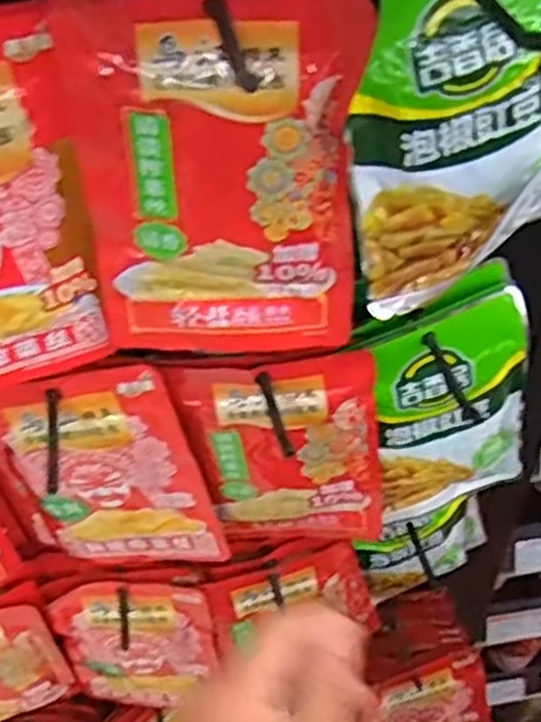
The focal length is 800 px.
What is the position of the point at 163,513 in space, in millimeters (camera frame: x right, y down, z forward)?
(-64, 91, 477)

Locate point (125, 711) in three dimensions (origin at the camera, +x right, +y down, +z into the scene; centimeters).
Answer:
(-11.6, 28.1, 63.9)

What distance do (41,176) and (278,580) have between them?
31.5 cm

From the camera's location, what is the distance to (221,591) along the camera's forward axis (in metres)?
0.527

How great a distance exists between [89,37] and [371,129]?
0.113 metres

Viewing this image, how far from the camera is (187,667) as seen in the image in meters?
0.579

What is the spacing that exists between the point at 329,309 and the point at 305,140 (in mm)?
91

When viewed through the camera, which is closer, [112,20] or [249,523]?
[112,20]

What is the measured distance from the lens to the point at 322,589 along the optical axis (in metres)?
0.547

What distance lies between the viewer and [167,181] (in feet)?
1.068

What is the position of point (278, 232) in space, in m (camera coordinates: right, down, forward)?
(0.003, -0.054, 0.342)

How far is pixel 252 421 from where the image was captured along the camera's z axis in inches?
16.87

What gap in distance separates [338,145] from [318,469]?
0.204 m

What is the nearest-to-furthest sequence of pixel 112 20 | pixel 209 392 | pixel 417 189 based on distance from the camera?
pixel 112 20 → pixel 417 189 → pixel 209 392

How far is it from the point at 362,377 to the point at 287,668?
14.8 centimetres

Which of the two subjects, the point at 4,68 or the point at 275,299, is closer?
the point at 4,68

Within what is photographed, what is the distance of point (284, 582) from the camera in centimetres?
54.1

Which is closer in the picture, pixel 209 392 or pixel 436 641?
pixel 209 392

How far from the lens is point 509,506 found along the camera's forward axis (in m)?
0.706

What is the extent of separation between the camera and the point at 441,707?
686mm

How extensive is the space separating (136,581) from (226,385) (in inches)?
7.27

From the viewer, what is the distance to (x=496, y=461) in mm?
509

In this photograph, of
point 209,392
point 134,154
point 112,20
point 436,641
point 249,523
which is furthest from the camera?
point 436,641
